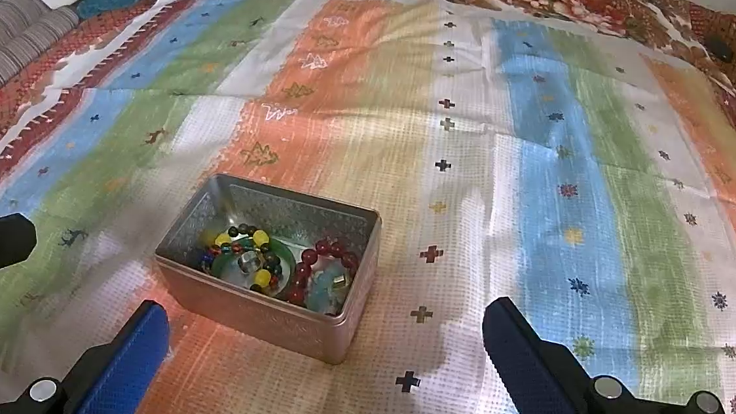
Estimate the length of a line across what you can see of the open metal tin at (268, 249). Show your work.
Real size: about 11.1 cm
Endpoints: (242, 333), (288, 189)
Size in pixels = sqrt((288 - 242)^2 + (333 - 189)^2) = 151 px
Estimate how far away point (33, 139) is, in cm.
45.5
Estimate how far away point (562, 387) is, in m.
0.068
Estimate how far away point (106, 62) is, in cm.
60.2
